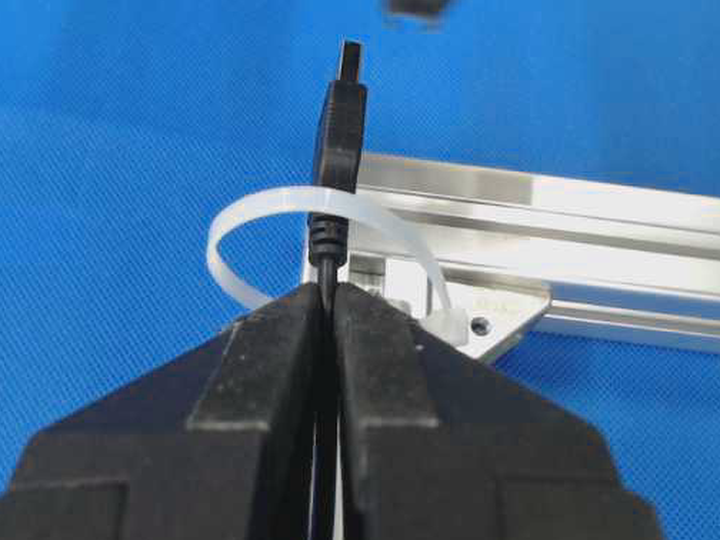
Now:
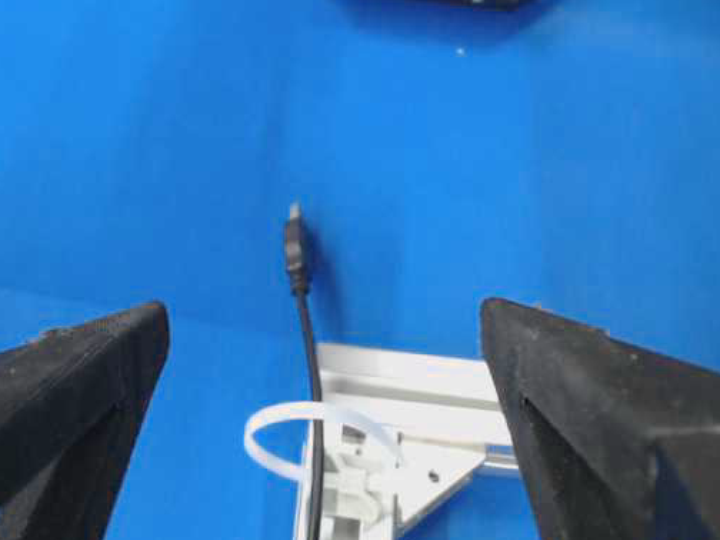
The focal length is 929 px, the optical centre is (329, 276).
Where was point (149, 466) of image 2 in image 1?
[84, 319]
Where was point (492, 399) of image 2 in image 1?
[558, 225]
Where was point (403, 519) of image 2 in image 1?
hidden
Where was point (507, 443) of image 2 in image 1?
[582, 282]
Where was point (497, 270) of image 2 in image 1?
[551, 77]
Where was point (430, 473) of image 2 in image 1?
[475, 323]
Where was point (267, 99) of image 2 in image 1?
out of view
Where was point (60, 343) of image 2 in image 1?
on the gripper
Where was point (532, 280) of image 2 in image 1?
[596, 90]
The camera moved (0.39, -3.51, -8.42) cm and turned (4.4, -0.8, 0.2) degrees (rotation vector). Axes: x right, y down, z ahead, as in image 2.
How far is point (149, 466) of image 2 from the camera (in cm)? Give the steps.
Match in image 1: (84, 319)
Lens distortion: small
Corrected for the turn = (84, 319) rotated by (-4.4, 0.8, -0.2) degrees = (97, 391)
Disparity in y = 391 - 466 = -75 px
Pixels from centre = 391 - 276 = 115 px
Depth = (focal length * move down - pixels from centre * move ahead) / disparity = (929 * (-3.51) - 115 * (-8.42)) / (-75) = (-3260.79 - (-968.3)) / (-75) = -2292.49 / (-75) = 30.6 cm
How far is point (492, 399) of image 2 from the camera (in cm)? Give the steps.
Match in image 1: (558, 225)
Lens distortion: small
Corrected for the turn = (558, 225) rotated by (-4.4, 0.8, -0.2) degrees = (571, 296)
Disparity in y = 296 - 399 = -103 px
Pixels from centre = 296 - 276 = 20 px
Depth = (focal length * move down - pixels from centre * move ahead) / disparity = (929 * (-3.51) - 20 * (-8.42)) / (-103) = (-3260.79 - (-168.4)) / (-103) = -3092.39 / (-103) = 30.0 cm
